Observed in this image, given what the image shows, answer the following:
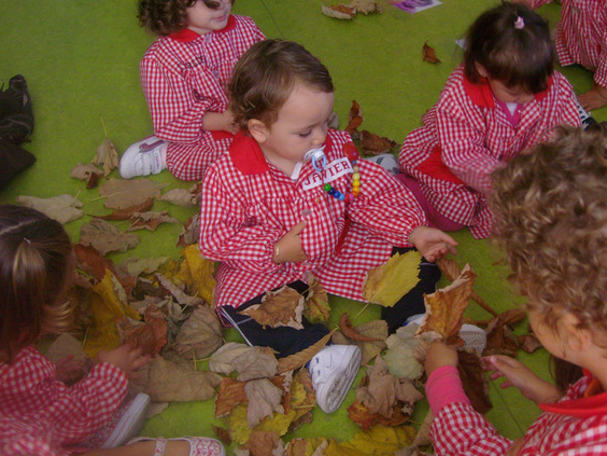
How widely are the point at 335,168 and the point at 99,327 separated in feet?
3.23

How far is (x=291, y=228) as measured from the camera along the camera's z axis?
6.99 ft

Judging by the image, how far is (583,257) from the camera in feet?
3.36

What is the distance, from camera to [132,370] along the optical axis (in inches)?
79.8

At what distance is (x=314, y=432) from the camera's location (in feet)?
6.31

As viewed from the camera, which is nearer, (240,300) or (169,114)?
(240,300)

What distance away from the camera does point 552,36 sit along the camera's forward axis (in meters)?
3.13

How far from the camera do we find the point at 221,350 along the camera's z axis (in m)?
2.12

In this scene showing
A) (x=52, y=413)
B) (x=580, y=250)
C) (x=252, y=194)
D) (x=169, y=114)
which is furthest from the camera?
(x=169, y=114)

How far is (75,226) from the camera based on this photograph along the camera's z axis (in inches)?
104

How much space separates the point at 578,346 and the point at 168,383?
134 cm

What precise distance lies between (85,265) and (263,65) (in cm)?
105

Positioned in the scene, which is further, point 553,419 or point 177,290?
point 177,290

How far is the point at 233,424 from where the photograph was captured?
1953mm

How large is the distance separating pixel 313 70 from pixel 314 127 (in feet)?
0.55

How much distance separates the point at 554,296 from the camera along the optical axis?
109 cm

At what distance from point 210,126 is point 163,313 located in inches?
34.6

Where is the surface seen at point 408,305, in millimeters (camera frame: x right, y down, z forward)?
(348, 257, 2128)

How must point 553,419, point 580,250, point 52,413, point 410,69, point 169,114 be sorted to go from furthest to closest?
1. point 410,69
2. point 169,114
3. point 52,413
4. point 553,419
5. point 580,250

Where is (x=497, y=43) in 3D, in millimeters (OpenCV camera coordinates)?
(613, -581, 2006)

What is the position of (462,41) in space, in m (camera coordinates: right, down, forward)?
(0.78, -0.92, 3.14)

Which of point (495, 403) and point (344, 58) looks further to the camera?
point (344, 58)

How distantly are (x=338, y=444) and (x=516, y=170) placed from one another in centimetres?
104
